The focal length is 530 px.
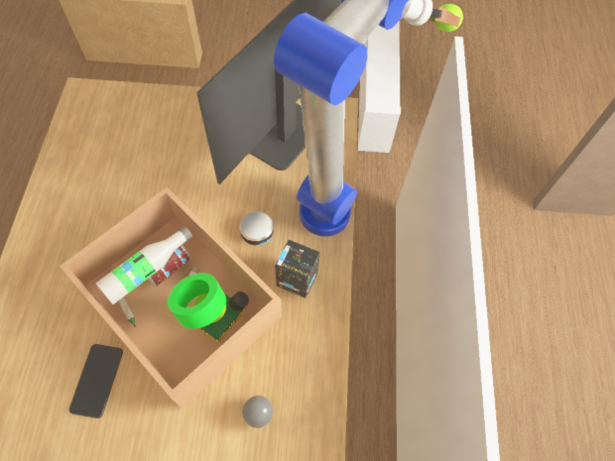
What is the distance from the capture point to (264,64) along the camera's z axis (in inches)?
47.20

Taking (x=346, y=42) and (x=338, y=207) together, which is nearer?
(x=346, y=42)

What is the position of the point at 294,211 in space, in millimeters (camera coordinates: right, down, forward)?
(-36, -49, 1388)

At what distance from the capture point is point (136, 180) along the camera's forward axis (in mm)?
1419

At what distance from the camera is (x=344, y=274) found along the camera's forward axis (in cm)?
131.0

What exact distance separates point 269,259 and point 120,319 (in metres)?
0.381

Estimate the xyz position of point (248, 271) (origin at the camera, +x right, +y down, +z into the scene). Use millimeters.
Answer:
(-132, 91, 1177)

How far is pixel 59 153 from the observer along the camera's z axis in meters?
1.455

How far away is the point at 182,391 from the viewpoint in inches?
41.87

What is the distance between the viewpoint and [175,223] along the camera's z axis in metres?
1.359

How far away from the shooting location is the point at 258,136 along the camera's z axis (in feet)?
4.508

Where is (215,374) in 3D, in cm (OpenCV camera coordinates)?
(-20.3, 31.8, 116.5)

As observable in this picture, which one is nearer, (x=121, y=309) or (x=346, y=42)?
(x=346, y=42)

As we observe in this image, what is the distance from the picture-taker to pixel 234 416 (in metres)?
1.147

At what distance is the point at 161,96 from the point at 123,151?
214 millimetres

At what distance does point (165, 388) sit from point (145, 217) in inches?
16.61

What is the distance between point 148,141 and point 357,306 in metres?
0.943

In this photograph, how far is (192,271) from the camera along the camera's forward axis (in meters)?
1.289

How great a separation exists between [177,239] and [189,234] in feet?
0.106

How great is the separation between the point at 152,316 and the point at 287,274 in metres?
0.341
